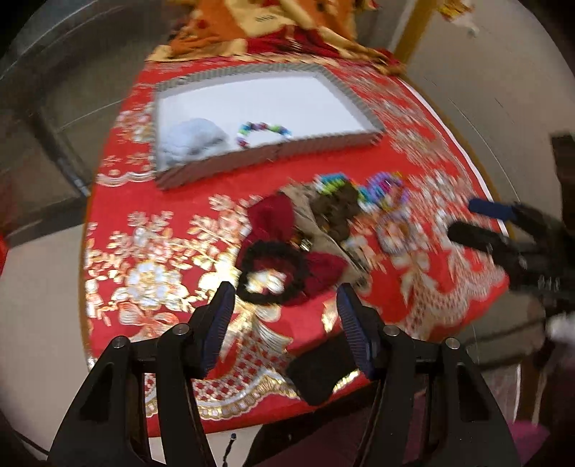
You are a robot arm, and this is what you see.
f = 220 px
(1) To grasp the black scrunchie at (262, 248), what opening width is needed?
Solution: Approx. 6.1 cm.
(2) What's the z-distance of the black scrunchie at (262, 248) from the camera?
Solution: Approx. 19.5 cm.
